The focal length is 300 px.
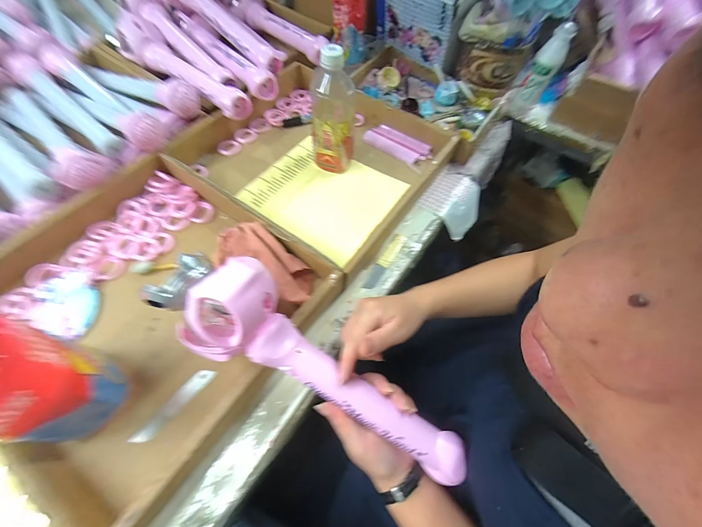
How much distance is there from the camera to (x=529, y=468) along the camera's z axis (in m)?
0.218

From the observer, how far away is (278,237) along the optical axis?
41.4cm

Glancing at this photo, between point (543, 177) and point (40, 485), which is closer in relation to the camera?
point (40, 485)

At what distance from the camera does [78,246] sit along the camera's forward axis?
1.424ft

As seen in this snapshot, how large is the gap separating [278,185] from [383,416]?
394 mm

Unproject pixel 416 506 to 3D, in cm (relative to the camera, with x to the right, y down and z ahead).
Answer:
(6.9, 25.5, 31.7)

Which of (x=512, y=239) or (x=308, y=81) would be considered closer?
(x=308, y=81)

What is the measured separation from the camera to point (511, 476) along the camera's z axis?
0.735 ft

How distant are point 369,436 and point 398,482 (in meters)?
0.059

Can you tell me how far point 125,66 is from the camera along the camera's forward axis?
58.4 centimetres

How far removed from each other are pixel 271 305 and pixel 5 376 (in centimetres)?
19.6

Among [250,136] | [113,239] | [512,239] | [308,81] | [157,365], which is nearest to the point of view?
[157,365]

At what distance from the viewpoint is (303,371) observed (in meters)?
0.306

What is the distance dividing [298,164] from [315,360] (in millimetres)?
369

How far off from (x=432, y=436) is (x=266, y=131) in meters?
0.575

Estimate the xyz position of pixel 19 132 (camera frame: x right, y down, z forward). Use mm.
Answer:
(-587, -232, 535)

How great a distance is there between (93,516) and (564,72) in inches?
42.54

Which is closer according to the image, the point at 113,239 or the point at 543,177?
the point at 113,239

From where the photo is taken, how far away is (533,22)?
1.827ft

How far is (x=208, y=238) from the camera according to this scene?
0.471 m

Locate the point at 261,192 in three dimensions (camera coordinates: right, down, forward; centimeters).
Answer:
(-15.1, -12.1, 51.3)

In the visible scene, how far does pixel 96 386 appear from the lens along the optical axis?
0.301 meters

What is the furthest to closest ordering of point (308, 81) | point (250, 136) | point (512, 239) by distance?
point (512, 239) > point (308, 81) > point (250, 136)
